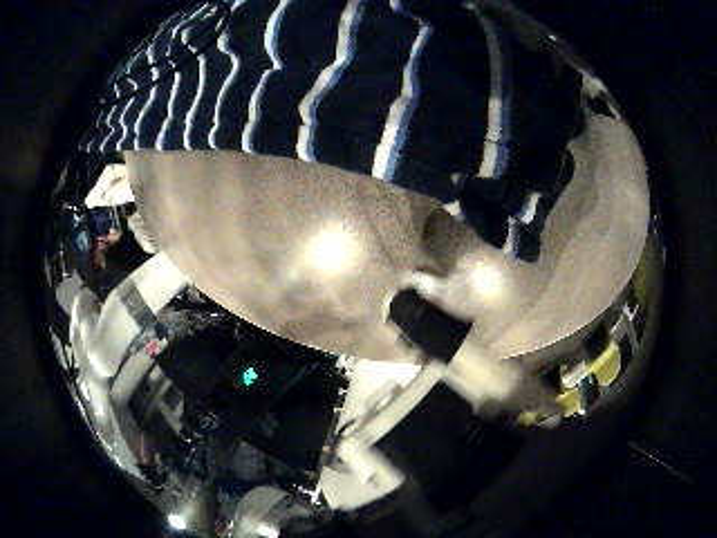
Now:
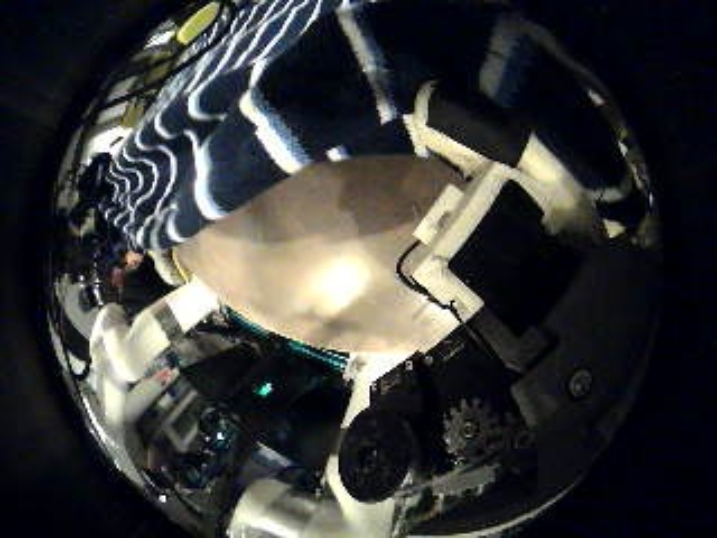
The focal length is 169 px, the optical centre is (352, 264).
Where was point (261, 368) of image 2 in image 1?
[243, 351]
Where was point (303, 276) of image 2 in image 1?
[286, 251]
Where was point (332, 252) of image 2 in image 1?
[344, 208]
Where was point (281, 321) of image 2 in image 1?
[257, 311]
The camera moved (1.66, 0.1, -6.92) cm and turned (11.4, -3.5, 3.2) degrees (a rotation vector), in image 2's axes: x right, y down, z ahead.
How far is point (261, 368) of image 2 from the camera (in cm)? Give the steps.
Same point in image 1: (243, 351)
Lens distortion: too large to triangulate
Estimated depth ≈ 28.0 cm
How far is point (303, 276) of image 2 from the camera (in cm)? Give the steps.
Same point in image 1: (286, 251)
Lens distortion: small
With the camera's turn undone = (286, 251) rotated by (-11.4, 3.5, -3.2) degrees = (298, 288)
Parallax in y = 288 - 276 = 12 px
Pixels from centre = 288 - 264 = 24 px
Depth = (focal length * move down - pixels from centre * move ahead) / parallax = (169 * 0.1 - 24 * (-6.92)) / 12 = (16.9 - (-166.08)) / 12 = 182.98 / 12 = 15.2 cm
